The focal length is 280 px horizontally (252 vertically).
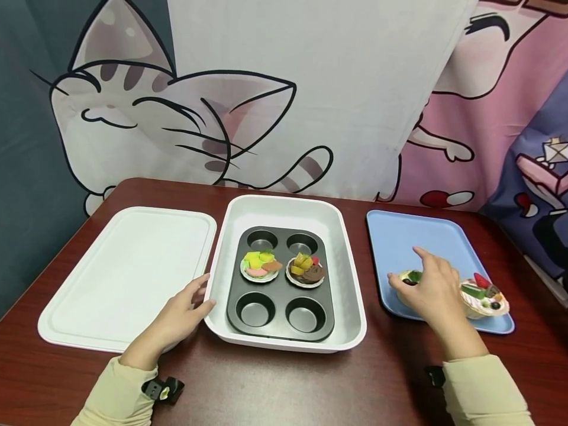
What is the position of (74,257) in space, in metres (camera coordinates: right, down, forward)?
(-0.426, 0.101, 0.513)

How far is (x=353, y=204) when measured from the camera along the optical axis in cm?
77.4

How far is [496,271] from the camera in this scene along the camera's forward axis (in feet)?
2.085

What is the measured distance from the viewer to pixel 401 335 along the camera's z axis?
1.638ft

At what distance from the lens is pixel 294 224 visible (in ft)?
2.110

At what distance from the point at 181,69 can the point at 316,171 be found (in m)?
0.398

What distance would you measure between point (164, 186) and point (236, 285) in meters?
0.420

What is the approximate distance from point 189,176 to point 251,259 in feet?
1.232

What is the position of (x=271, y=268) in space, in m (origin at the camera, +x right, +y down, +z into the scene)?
(-0.023, 0.112, 0.501)

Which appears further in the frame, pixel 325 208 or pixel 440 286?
pixel 325 208

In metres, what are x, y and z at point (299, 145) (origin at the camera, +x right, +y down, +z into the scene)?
(0.036, -0.178, 0.666)

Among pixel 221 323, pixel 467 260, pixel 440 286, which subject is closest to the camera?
pixel 440 286

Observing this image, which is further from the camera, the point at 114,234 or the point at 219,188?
the point at 219,188

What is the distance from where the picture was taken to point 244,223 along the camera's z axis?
624 millimetres

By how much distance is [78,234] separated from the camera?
0.565 m

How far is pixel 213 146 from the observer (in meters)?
0.673

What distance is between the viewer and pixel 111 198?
26.43 inches

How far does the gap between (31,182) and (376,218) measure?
2.367 ft

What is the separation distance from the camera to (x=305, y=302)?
48.8 cm

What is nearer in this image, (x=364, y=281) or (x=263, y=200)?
(x=364, y=281)

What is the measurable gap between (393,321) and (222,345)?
30.3cm

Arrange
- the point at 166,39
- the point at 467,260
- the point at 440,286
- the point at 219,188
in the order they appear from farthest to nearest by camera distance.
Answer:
the point at 219,188 > the point at 467,260 > the point at 166,39 > the point at 440,286

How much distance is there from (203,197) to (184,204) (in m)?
0.063
